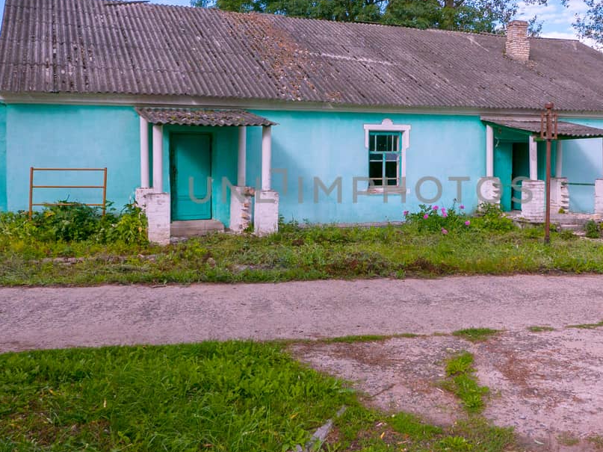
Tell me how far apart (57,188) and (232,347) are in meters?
8.51

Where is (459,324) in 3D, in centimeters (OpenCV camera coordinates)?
(168, 104, 639)

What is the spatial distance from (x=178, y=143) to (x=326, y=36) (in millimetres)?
5967

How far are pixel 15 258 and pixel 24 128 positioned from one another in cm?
365

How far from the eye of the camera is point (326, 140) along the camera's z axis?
14.0m

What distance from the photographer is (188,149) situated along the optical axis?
1365 centimetres

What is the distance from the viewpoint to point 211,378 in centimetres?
467

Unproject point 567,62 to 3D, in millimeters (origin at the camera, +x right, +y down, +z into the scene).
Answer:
(8776, -5393, 18979)

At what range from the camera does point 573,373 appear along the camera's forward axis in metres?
4.81

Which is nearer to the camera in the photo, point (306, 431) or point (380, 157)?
point (306, 431)

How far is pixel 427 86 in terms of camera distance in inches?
595

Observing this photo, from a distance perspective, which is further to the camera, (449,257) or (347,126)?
(347,126)

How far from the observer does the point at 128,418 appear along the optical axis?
401 cm

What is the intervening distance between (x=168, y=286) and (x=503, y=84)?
38.6 feet

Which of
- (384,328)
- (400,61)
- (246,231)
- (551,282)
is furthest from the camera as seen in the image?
(400,61)

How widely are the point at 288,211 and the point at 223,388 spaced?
30.9 ft

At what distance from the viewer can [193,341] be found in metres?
5.83

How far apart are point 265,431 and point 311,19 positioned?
17.0 meters

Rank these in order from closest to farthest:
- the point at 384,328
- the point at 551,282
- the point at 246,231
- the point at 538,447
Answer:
the point at 538,447 → the point at 384,328 → the point at 551,282 → the point at 246,231

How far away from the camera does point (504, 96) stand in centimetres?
1548

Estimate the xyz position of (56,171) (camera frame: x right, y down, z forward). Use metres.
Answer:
(-4.82, -1.12, 12.56)

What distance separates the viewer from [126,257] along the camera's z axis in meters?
10.1

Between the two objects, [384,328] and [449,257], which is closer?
[384,328]
